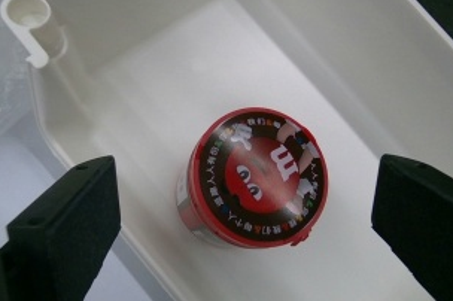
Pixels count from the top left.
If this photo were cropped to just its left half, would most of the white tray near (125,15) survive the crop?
yes
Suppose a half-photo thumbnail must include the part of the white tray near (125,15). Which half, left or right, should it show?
left
